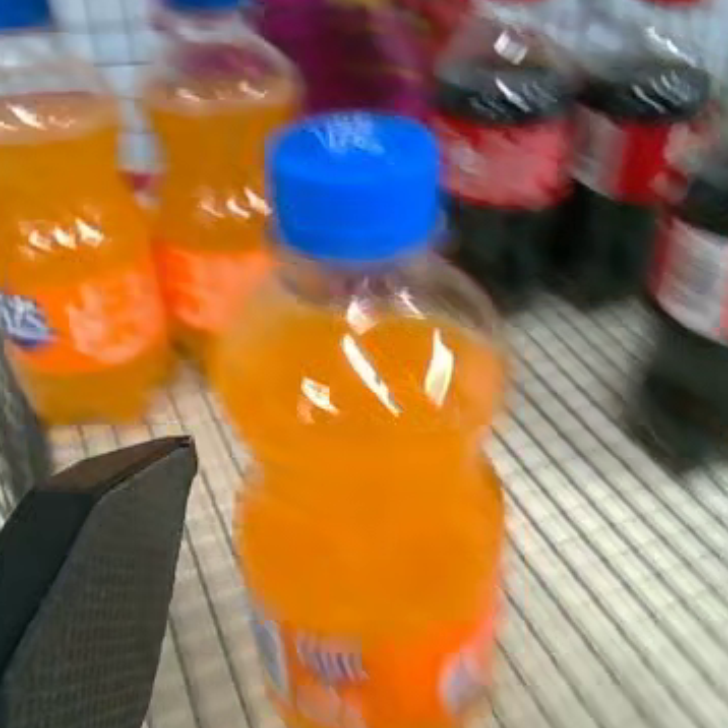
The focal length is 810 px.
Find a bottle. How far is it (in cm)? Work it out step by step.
Location: (360, 367)
Edge pixels: (247, 442), (489, 425)
Apparent span = √((489 − 247)² + (442 − 425)²) = 243 px
Real span ≈ 4.6 cm
Distance from the camera = focal length × real span ÷ apparent span = 810 × 4.6 ÷ 243 = 15.3 cm
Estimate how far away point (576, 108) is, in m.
0.339
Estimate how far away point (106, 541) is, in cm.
7.4
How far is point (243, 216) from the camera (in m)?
0.298
